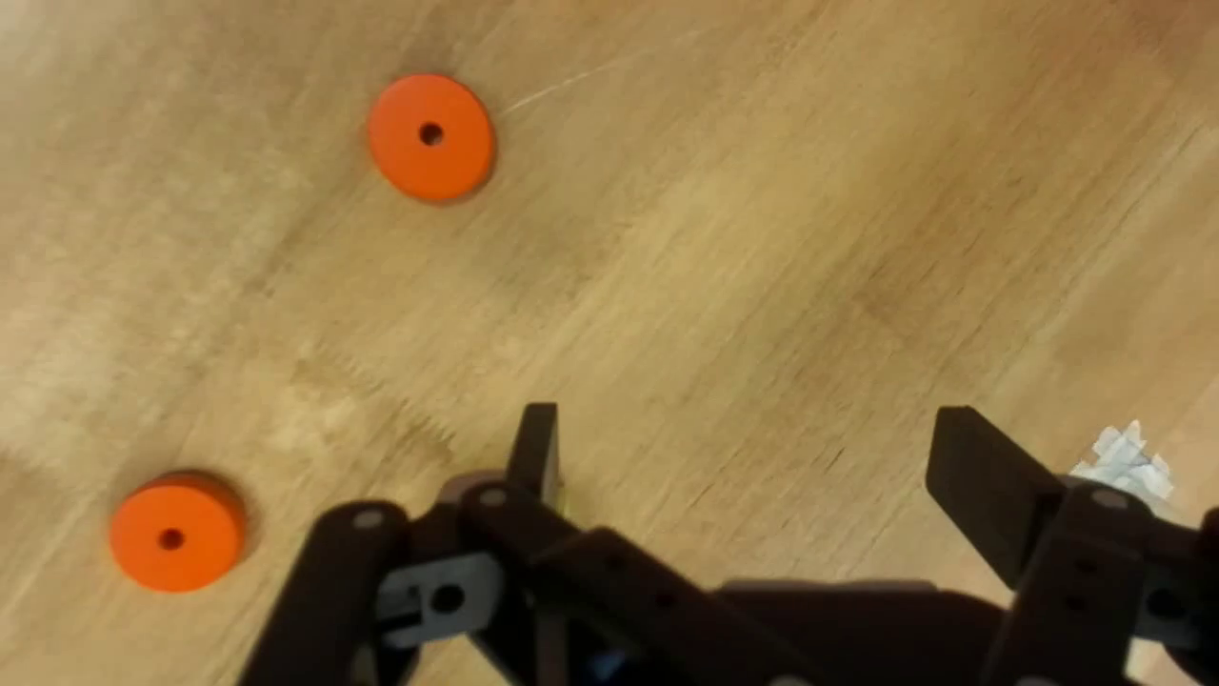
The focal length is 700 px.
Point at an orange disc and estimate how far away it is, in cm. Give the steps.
Pixel: (429, 125)
Endpoints: (431, 74), (431, 200)
Span in the image = 200 − 74 = 126 px
Physical span ≈ 3.7 cm
Distance = focal length × physical span ÷ span in the image = 700 × 3.7 ÷ 126 = 20.6 cm
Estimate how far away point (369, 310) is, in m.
0.225
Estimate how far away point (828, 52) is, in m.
0.240
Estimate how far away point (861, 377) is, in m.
0.264
